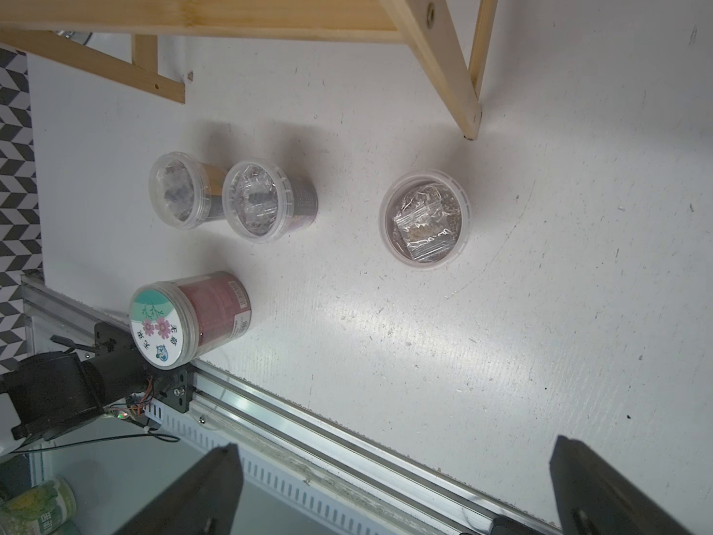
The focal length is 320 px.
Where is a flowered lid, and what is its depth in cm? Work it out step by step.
Location: (155, 317)
Opposite edges: (151, 288), (161, 367)
Span in pixels = sqrt((161 - 151)^2 + (367 - 288)^2) = 80 px
Real span: about 7.5 cm
Distance from the camera = focal length * real span / span in pixels = 320 * 7.5 / 80 = 30.0 cm
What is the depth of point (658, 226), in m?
0.24
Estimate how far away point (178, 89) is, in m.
0.36
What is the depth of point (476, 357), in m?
0.30
